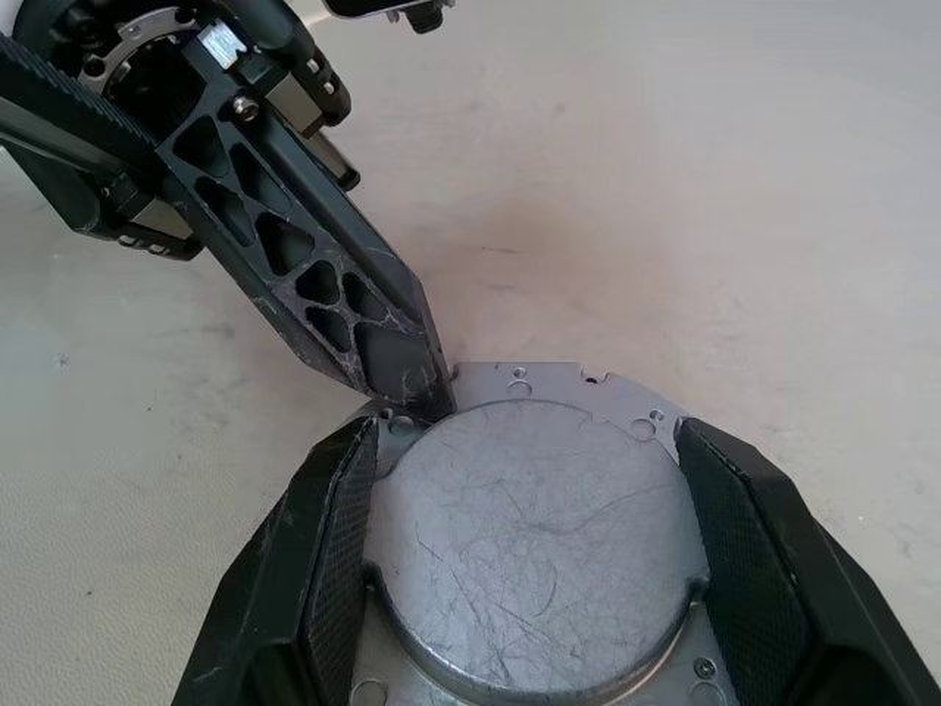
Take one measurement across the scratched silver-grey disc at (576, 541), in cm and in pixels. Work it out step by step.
Physical size ≈ 4.9 cm
Opposite edges: (386, 587), (692, 514)
Apparent size = √((692 − 386)² + (587 − 514)²) = 315 px
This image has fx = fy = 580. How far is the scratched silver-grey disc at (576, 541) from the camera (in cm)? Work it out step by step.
Distance = focal length × physical size ÷ apparent size = 580 × 4.9 ÷ 315 = 9.0 cm
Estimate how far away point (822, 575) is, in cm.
6.7
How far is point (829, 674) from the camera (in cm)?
6.2
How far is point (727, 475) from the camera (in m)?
0.085
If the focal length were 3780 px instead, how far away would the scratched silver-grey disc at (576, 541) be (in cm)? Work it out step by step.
Distance = focal length × physical size ÷ apparent size = 3780 × 4.9 ÷ 315 = 58.8 cm
